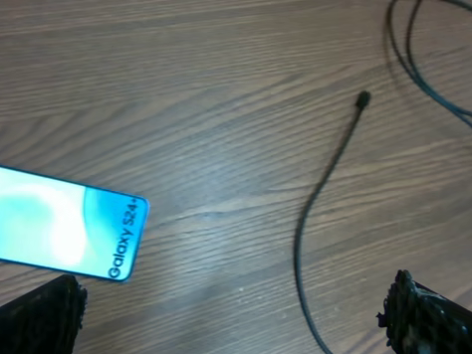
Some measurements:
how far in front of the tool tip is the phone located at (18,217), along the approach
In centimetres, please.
About 15 centimetres
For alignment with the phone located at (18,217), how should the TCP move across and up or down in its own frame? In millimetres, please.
Left 183 millimetres, down 73 millimetres
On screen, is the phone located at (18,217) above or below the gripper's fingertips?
Above
